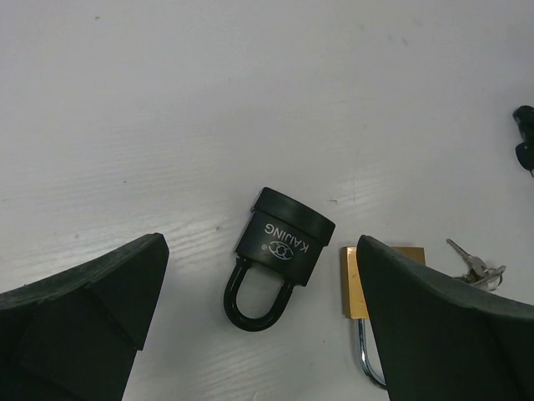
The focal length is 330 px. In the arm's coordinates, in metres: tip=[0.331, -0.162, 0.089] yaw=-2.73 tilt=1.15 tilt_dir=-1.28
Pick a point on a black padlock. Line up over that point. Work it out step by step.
Black padlock: pixel (280, 250)
Going straight down, the gripper lands at: (238, 252)
Gap right in the picture ≈ 0.027 m
Gap up in the picture ≈ 0.001 m
Picture right, in the arm's axes = (cos(yaw), sin(yaw)) = (cos(-2.73), sin(-2.73)) = (-0.916, -0.400)
Picture up, in the arm's axes = (-sin(yaw), cos(yaw)) = (0.400, -0.916)
Move = gap right · picture right + gap up · picture up = 0.027 · (-0.916, -0.400) + 0.001 · (0.400, -0.916) = (-0.024, -0.012) m
Goal = tip + move = (0.331, -0.162) + (-0.024, -0.012) = (0.307, -0.174) m
Distance to move = √((-0.024)² + (-0.012)²) = 0.027 m
Lined up already (within 0.02 m)? 0.027 ≥ 0.02, so no
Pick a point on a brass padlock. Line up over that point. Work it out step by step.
Brass padlock: pixel (354, 291)
Going straight down, the gripper lands at: (238, 252)
Gap right in the picture ≈ 0.084 m
Gap up in the picture ≈ -0.025 m
Picture right, in the arm's axes = (cos(yaw), sin(yaw)) = (cos(-2.73), sin(-2.73)) = (-0.916, -0.400)
Picture up, in the arm's axes = (-sin(yaw), cos(yaw)) = (0.400, -0.916)
Move = gap right · picture right + gap up · picture up = 0.084 · (-0.916, -0.400) + (-0.025) · (0.400, -0.916) = (-0.087, -0.011) m
Goal = tip + move = (0.331, -0.162) + (-0.087, -0.011) = (0.244, -0.173) m
Distance to move = √((-0.087)² + (-0.011)²) = 0.088 m
Lined up already (within 0.02 m)? 0.088 ≥ 0.02, so no
